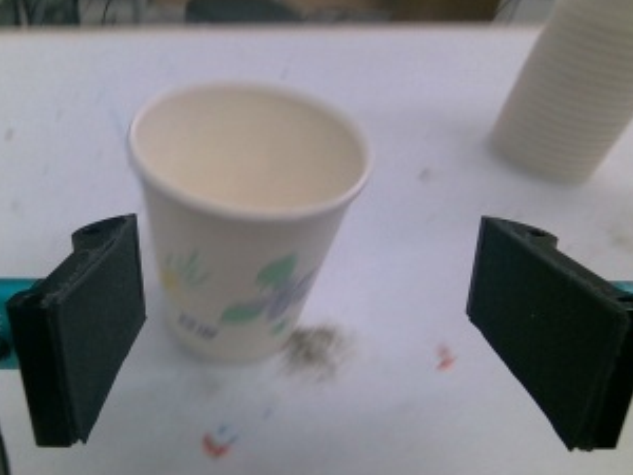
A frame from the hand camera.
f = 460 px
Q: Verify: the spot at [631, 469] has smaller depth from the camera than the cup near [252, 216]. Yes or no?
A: no
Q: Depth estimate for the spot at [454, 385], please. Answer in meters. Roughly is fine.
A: 0.19 m
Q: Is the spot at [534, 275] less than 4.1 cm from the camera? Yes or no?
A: no
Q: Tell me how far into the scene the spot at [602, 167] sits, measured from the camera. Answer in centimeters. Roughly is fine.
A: 35 cm
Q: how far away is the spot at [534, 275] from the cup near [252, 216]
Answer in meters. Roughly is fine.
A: 0.06 m
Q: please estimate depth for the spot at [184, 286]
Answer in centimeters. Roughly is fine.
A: 14 cm
